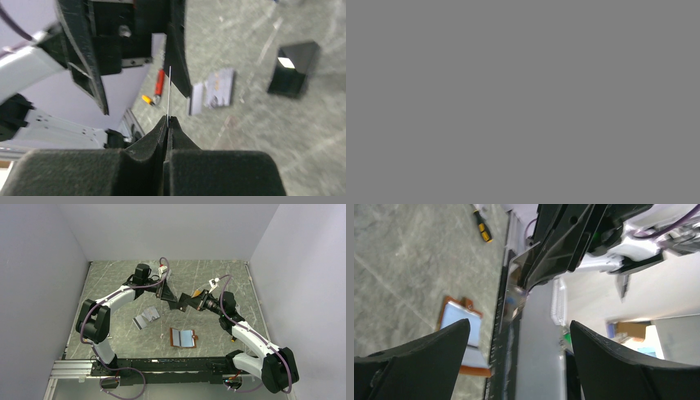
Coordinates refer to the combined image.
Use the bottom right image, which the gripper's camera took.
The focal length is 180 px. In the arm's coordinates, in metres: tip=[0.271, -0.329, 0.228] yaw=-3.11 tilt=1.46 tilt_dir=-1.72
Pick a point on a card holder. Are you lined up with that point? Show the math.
Card holder: at (455, 315)
Where the gripper would land if lowered vertically: (394, 349)
Offset right in the picture ≈ 0.081 m
Offset up in the picture ≈ 0.080 m
Picture right, in the arm's axes = (cos(yaw), sin(yaw)) = (cos(-3.11), sin(-3.11)) = (-1.000, -0.032)
Picture up, in the arm's axes = (-sin(yaw), cos(yaw)) = (0.032, -1.000)
Move = offset right × picture right + offset up × picture up = 0.081 × (-1.000, -0.032) + 0.080 × (0.032, -1.000) = (-0.078, -0.083) m
Target = tip + move = (0.271, -0.329) + (-0.078, -0.083) = (0.193, -0.412) m
Length of the move = √((-0.078)² + (-0.083)²) = 0.114 m
Lined up (within 0.02 m)? 0.114 ≥ 0.02, so no
